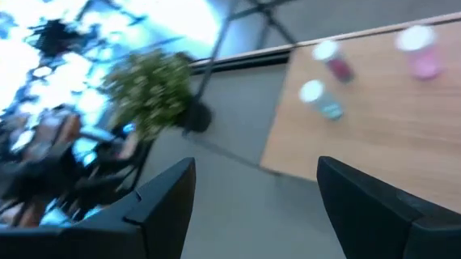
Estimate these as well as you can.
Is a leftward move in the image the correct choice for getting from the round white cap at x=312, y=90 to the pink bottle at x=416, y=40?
No
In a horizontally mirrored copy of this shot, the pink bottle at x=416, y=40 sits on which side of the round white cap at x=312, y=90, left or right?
Left
